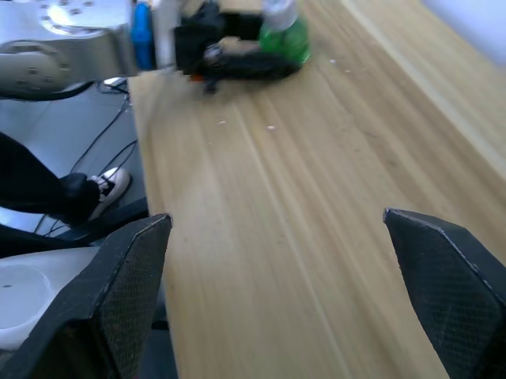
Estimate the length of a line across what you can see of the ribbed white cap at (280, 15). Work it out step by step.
Actual size ≈ 3.1 cm
Edge pixels: (263, 15), (297, 15)
Size in pixels = 297 − 263 = 34 px
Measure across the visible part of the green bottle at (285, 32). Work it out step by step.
Actual size ≈ 4.5 cm
Edge pixels: (260, 32), (307, 32)
Size in pixels = 307 − 260 = 47 px
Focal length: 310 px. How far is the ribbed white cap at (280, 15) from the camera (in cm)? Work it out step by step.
Distance = focal length × actual size / size in pixels = 310 × 3.1 / 34 = 28.3 cm
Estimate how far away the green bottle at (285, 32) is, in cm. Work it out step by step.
Distance = focal length × actual size / size in pixels = 310 × 4.5 / 47 = 29.7 cm
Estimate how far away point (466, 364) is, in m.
0.07
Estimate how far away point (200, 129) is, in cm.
30.5
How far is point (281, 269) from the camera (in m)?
0.23
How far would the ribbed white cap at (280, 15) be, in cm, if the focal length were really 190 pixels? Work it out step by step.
Distance = focal length × actual size / size in pixels = 190 × 3.1 / 34 = 17.3 cm
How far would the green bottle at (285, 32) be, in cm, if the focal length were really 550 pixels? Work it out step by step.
Distance = focal length × actual size / size in pixels = 550 × 4.5 / 47 = 52.7 cm
